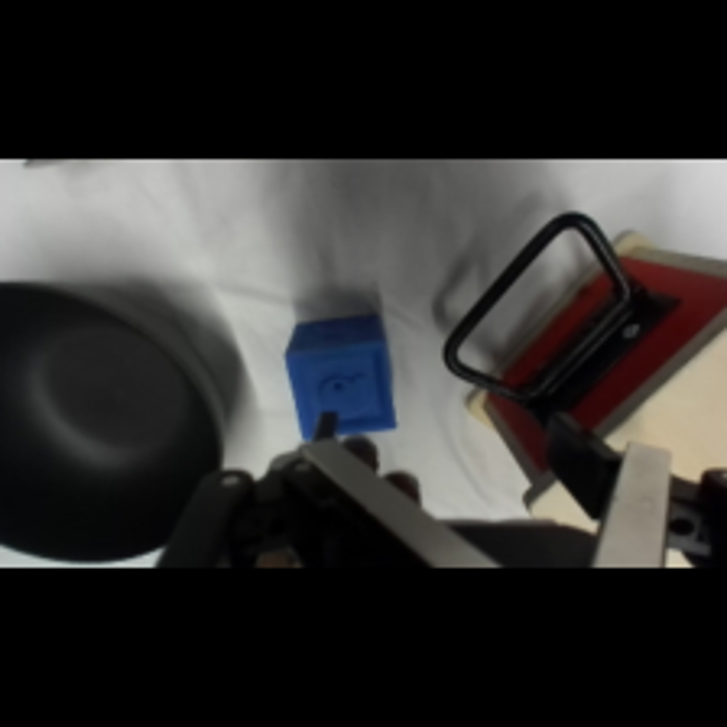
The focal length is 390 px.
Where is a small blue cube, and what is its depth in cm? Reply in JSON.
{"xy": [342, 368], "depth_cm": 21.0}
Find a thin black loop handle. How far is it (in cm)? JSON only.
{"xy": [592, 232], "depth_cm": 18.0}
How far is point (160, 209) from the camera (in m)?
0.224
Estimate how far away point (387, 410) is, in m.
0.219
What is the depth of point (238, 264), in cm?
23.7
